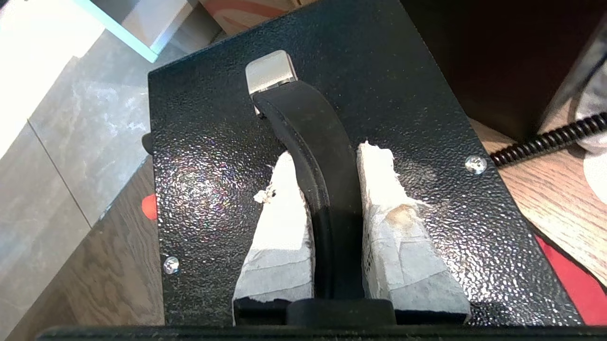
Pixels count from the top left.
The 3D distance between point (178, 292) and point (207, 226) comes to 0.033 metres.
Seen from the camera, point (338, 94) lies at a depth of 0.166 metres.
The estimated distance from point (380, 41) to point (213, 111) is 0.104 metres.
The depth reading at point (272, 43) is 0.185 metres.
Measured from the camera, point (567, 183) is 0.357 metres away.
